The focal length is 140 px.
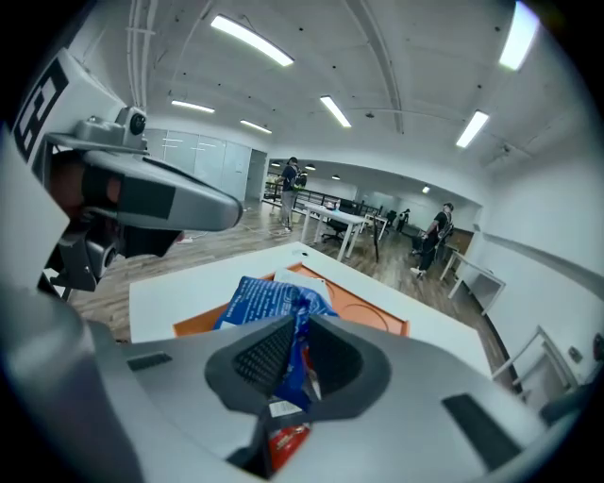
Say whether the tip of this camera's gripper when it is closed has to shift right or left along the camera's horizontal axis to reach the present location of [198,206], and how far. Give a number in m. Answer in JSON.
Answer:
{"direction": "left", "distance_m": 0.054}

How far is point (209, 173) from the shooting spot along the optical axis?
4221 mm

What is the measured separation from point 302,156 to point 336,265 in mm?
5612

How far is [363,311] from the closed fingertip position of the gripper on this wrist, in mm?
166

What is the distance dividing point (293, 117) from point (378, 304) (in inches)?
234.95

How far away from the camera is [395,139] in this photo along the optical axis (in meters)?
3.062

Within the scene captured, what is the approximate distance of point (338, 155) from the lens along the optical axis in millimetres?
4184

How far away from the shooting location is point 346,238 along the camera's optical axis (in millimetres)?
1988

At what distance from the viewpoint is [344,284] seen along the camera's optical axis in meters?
0.412

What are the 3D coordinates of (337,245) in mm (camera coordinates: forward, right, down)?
(2932, 709, 16)

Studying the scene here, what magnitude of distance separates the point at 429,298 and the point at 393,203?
14.214 ft

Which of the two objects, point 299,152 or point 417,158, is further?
point 299,152

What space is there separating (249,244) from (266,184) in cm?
463.9

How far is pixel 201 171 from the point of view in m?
4.009

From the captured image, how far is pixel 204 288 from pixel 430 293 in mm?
2975

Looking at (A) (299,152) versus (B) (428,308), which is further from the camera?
(A) (299,152)

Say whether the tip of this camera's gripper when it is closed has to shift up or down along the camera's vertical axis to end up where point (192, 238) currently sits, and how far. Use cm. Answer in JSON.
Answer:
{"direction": "up", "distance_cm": 16.4}

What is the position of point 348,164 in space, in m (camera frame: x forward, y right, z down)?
(4.123, 1.457, -2.593)

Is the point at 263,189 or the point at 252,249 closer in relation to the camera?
the point at 252,249

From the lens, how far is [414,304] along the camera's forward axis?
36.8 cm

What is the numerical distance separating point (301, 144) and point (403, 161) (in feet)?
11.877

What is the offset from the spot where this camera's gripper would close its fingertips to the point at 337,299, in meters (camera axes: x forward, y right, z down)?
(0.129, 0.066, 0.042)

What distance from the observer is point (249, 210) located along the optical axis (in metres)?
4.296

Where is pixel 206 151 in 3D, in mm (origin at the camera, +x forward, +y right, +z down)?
(3846, -3367, -3248)

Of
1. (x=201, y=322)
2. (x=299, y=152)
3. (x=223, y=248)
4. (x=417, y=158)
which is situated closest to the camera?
(x=201, y=322)

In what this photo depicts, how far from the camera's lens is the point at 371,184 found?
5102 millimetres

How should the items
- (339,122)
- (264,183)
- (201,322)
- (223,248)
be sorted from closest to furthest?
(201,322) → (223,248) → (339,122) → (264,183)
